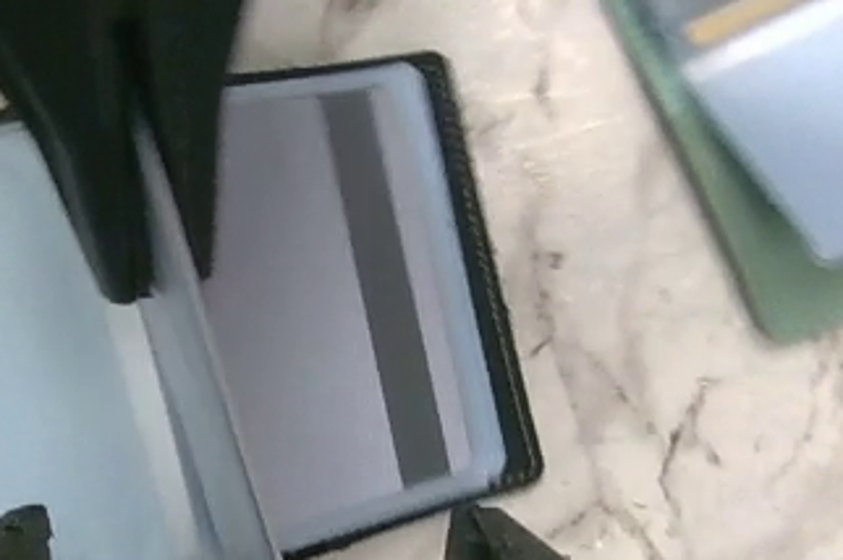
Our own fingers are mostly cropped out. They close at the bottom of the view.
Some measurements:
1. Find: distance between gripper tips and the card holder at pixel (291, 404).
Approximately 6.9 cm.
